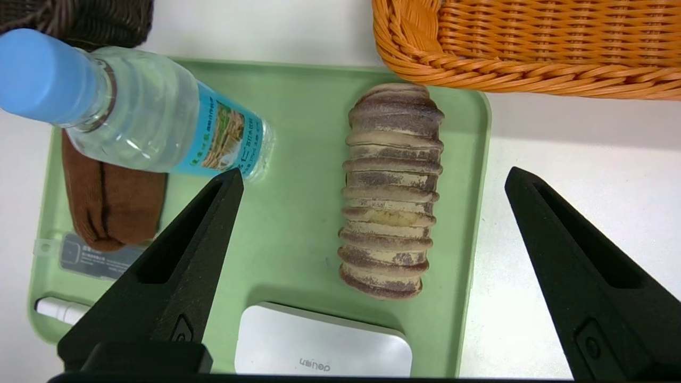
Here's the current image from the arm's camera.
Operator: Work out how far the loaf located at column 391, row 188 is from the spot at pixel column 425, row 60.
(A) 0.08 meters
(B) 0.16 meters
Robot: (A)
Operator: Tell me how far into the scene the spot at pixel column 179, row 146 sits, measured from the camera.
(A) 0.18 meters
(B) 0.32 meters
(C) 0.55 meters
(D) 0.10 meters
Robot: (A)
Operator: Is the loaf located at column 391, row 188 located more distant from the camera compared to the spot at pixel column 118, row 81?
(A) Yes
(B) No
Robot: (A)
